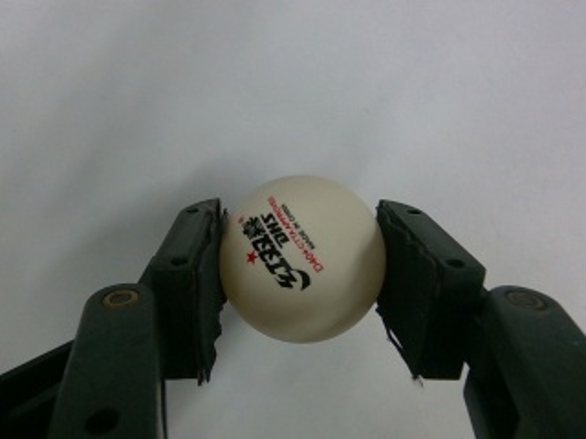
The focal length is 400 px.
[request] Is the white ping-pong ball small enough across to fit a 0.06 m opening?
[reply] Yes
